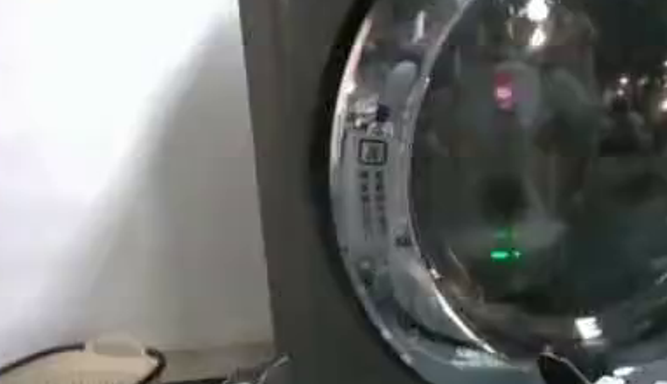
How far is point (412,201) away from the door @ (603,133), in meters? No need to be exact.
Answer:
0.20 m.
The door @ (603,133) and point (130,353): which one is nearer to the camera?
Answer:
The door @ (603,133).
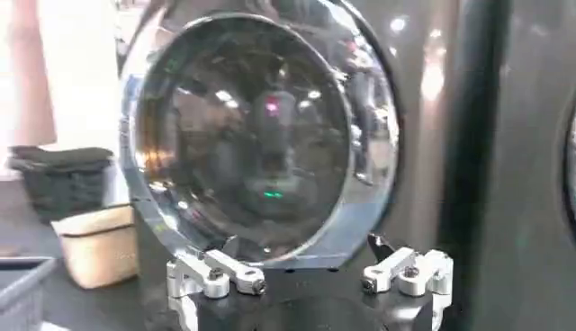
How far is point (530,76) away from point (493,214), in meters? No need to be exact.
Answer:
0.20 m.
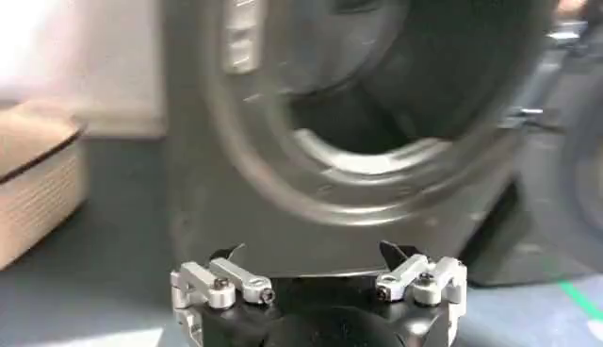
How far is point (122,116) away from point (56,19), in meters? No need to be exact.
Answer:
0.31 m.
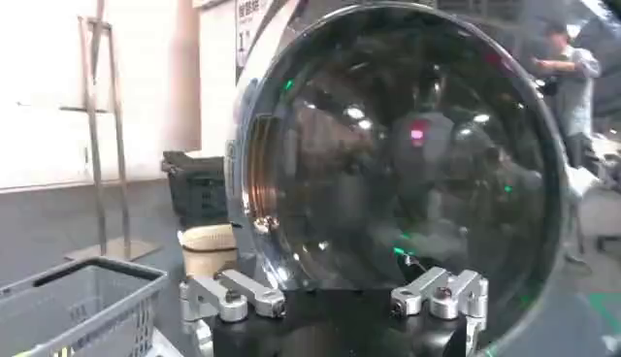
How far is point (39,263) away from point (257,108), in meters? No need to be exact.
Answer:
1.46 m.
